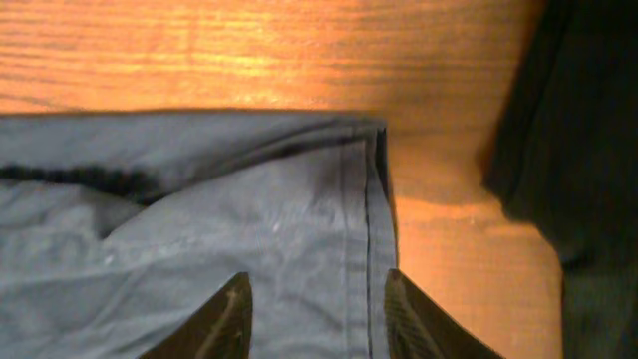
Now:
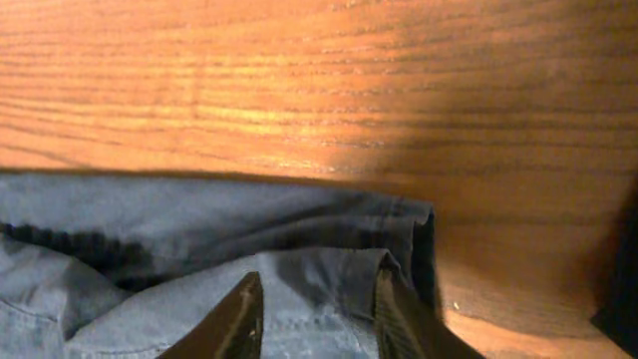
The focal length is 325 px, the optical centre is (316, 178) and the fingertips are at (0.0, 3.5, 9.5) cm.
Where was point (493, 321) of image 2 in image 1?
[426, 200]
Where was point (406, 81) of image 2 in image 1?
[364, 36]
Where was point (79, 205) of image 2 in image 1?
[74, 143]
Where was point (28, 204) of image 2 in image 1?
[16, 145]
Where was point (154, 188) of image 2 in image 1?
[155, 125]
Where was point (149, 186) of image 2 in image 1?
[150, 123]
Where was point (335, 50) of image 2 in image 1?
[311, 10]
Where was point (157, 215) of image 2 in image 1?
[159, 147]
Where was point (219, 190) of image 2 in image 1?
[219, 122]
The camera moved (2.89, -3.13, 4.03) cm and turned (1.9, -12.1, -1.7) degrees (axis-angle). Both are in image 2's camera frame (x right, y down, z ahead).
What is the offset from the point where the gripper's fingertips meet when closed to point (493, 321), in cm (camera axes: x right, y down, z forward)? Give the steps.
In image 1: (426, 200)
Lens distortion: small
Without the rotation = (426, 200) rotated by (-1.9, 12.1, 1.7) degrees = (509, 218)
Parallax in y = 218 - 321 = -103 px
Pixels from centre = 218 - 178 = 40 px
Depth = (focal length × move down - pixels from centre × move ahead) / parallax = (325 × (-3.13) - 40 × 4.03) / (-103) = (-1017.25 - 161.2) / (-103) = -1178.45 / (-103) = 11.4 cm
Right of the camera = (x - centre x) × depth / focal length = (493 - 316) × 11.4 / 325 = 6.2 cm
Down from the camera = (y - centre y) × depth / focal length = (321 - 178) × 11.4 / 325 = 5.0 cm
Offset = (right, down, depth) - fingertips = (6.2, 5.0, 11.4) - (0.0, 3.5, 9.5) = (6.2, 1.5, 1.9) cm
Between the fingers? no
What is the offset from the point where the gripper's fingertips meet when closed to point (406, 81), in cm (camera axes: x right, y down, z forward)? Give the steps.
In image 1: (364, 36)
Lens distortion: small
Without the rotation = (364, 36) rotated by (-1.9, 12.1, 1.7) degrees = (441, 44)
Parallax in y = 44 - 81 = -37 px
Pixels from centre = 44 - 178 = -134 px
Depth = (focal length × move down - pixels from centre × move ahead) / parallax = (325 × (-3.13) - (-134) × 4.03) / (-37) = (-1017.25 - (-540.02)) / (-37) = -477.23 / (-37) = 12.9 cm
Right of the camera = (x - centre x) × depth / focal length = (406 - 316) × 12.9 / 325 = 3.6 cm
Down from the camera = (y - centre y) × depth / focal length = (81 - 178) × 12.9 / 325 = -3.9 cm
Offset = (right, down, depth) - fingertips = (3.6, -3.9, 12.9) - (0.0, 3.5, 9.5) = (3.6, -7.4, 3.4) cm
Between the fingers? no
